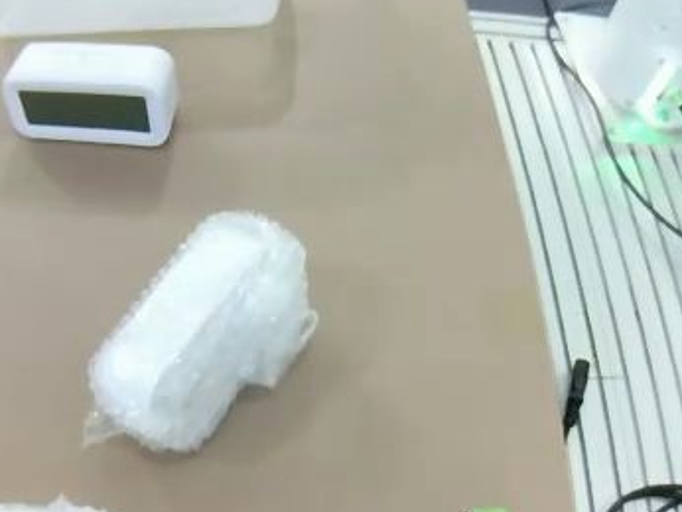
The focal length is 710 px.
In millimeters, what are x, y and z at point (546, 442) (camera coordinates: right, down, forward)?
(145, 125, 473)

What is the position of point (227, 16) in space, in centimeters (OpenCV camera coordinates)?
(-10.2, -22.9, 65.2)

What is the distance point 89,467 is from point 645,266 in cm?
59.5

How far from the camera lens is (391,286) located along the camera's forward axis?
0.528 meters

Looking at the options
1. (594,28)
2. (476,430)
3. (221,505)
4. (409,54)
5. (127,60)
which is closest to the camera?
(221,505)

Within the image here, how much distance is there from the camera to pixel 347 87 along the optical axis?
2.092 feet

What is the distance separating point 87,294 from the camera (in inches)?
19.63

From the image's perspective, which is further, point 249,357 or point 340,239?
point 340,239

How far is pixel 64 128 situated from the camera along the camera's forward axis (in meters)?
0.563

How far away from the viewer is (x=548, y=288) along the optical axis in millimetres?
700

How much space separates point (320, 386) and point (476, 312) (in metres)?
0.131

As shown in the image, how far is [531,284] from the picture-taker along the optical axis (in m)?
0.541

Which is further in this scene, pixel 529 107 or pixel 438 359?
pixel 529 107

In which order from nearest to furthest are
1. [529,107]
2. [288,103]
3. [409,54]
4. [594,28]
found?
[288,103] < [409,54] < [529,107] < [594,28]

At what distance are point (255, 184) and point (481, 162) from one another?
0.193m

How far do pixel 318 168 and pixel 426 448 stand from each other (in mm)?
243

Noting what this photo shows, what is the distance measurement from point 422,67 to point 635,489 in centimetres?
43.2

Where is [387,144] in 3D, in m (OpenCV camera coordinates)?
(0.040, -0.094, 0.603)

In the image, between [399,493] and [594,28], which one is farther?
[594,28]

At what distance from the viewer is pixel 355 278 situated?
0.528 meters

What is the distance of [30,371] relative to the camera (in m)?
0.461

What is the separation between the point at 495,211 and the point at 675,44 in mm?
392

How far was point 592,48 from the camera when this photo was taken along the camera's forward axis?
0.892 m
